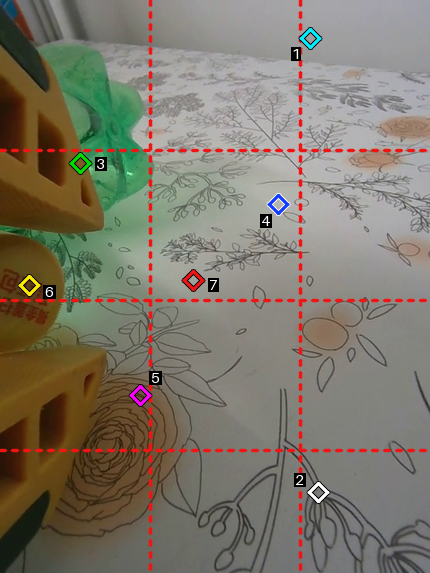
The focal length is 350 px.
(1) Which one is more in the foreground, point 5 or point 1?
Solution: Point 5.
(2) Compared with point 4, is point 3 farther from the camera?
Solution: No.
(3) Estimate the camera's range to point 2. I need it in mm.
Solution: 72 mm.
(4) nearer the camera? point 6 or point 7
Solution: Point 6.
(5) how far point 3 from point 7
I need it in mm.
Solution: 59 mm.
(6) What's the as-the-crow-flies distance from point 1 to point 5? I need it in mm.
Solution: 389 mm.
